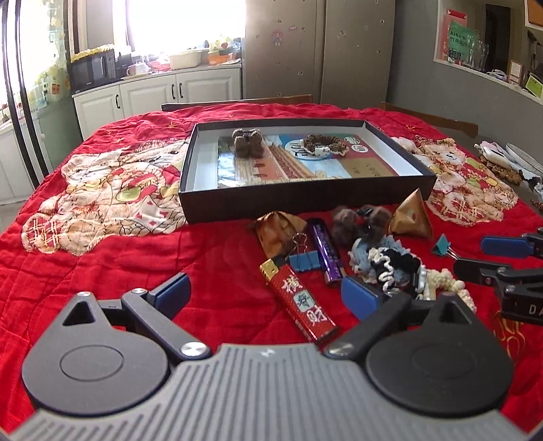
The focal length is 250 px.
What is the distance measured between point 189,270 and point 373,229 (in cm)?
17.2

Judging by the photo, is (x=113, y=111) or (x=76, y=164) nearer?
(x=76, y=164)

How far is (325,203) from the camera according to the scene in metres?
0.275

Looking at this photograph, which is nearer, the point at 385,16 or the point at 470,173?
the point at 470,173

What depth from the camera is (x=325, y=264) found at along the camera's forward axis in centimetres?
21.1

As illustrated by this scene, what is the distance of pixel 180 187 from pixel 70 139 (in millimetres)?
2167

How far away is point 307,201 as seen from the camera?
0.880ft

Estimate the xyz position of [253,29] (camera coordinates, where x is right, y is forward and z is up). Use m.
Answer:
(-0.086, 1.095, 1.006)

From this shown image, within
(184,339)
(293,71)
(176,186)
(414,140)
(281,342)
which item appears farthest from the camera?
(293,71)

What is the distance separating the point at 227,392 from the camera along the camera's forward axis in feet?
0.146

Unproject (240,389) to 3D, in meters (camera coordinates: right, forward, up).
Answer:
(-0.006, 0.046, -0.038)

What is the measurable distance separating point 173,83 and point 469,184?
5.890ft

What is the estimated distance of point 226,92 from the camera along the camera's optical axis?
1621mm

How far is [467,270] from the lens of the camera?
150 millimetres

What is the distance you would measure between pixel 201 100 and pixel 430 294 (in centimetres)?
181.9

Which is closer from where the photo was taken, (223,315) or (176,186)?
(223,315)

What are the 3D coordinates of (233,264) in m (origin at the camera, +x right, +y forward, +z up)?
(-0.032, 0.221, -0.044)

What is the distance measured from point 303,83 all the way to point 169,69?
1.013m

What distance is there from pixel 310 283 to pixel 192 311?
3.91 inches

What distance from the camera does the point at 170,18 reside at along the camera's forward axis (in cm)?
154.3

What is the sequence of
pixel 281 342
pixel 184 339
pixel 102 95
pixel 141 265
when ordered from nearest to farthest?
1. pixel 184 339
2. pixel 281 342
3. pixel 141 265
4. pixel 102 95

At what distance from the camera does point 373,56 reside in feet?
4.037

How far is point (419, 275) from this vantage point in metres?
0.184
